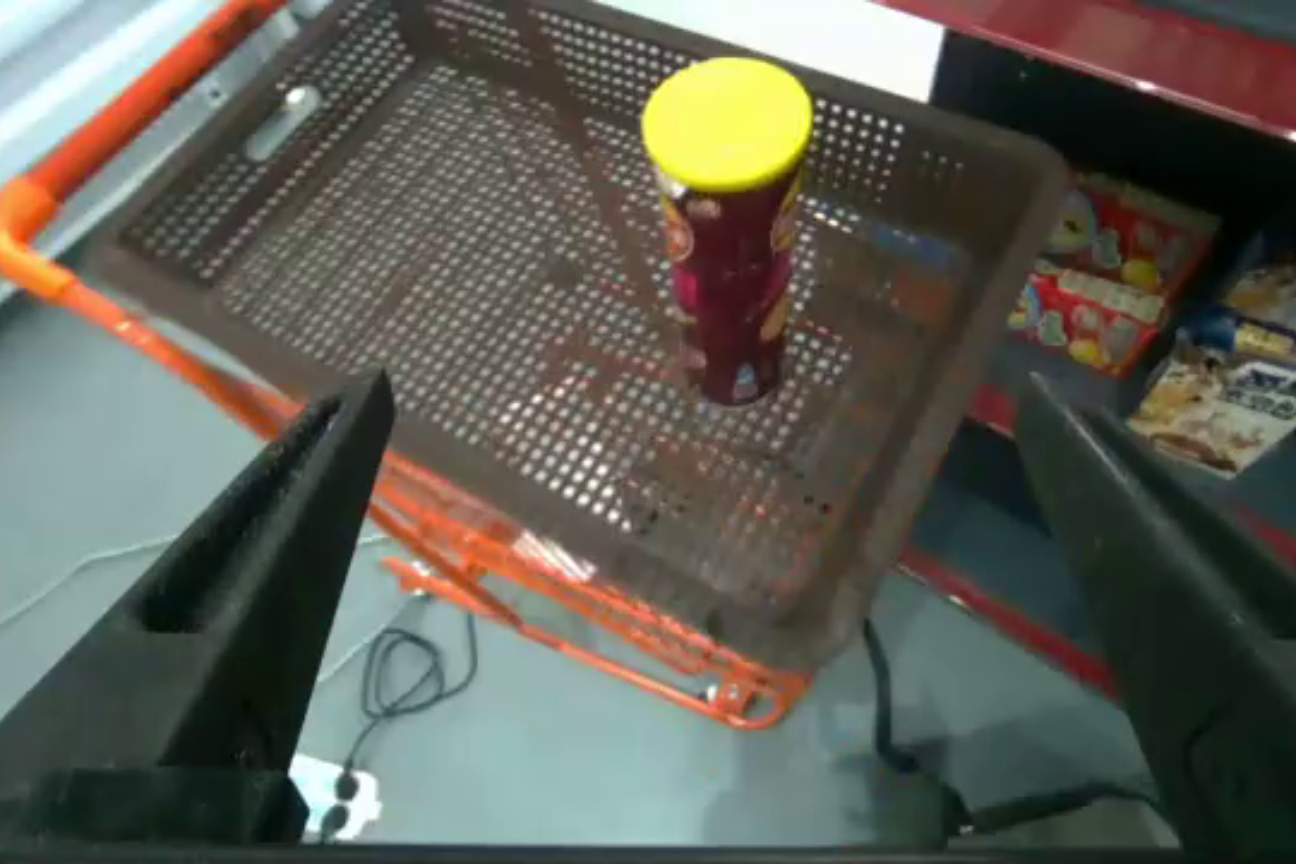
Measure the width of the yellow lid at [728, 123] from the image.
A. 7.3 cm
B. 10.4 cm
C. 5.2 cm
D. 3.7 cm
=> A.
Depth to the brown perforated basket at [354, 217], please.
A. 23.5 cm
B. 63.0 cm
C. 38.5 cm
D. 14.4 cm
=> B.
